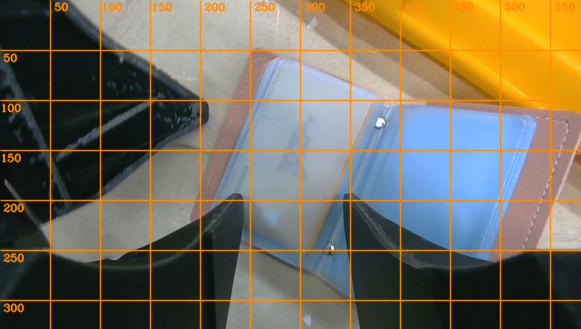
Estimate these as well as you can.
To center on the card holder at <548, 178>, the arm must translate right.
